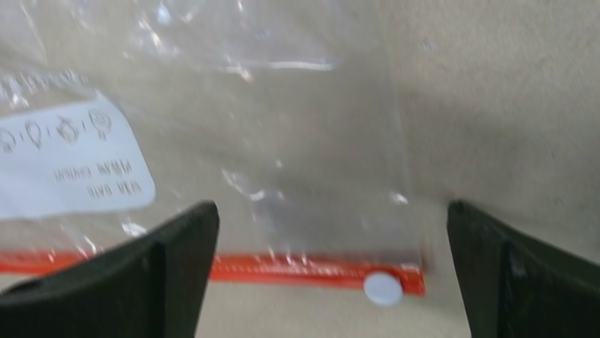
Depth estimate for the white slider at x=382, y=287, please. 16.7 centimetres
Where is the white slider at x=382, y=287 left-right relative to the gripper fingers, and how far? right 2.1 centimetres
